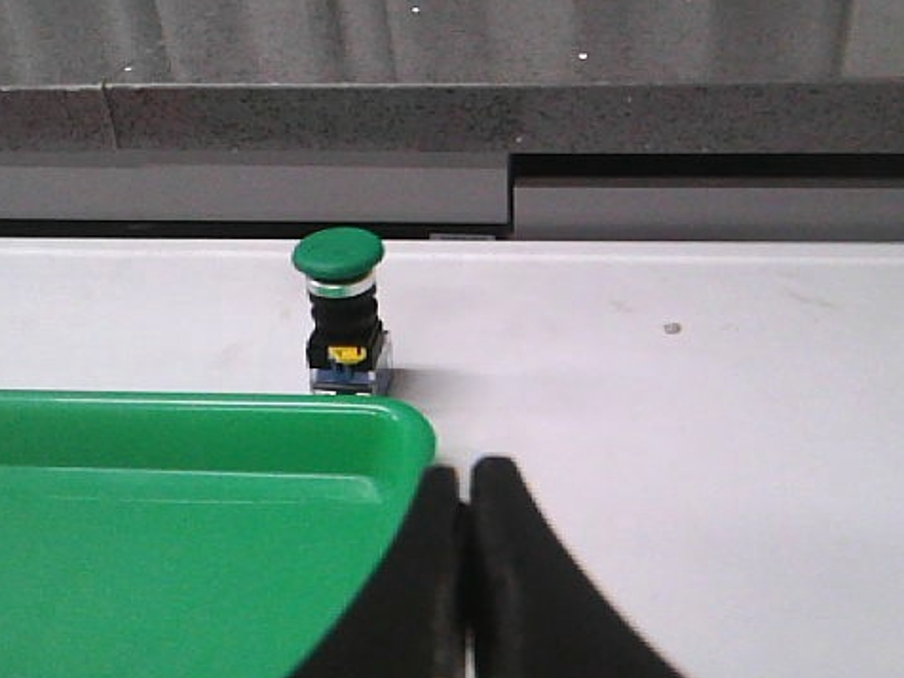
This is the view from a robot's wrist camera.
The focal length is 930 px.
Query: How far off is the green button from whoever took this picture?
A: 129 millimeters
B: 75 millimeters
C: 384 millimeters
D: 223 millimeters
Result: C
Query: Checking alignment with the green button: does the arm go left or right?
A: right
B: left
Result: B
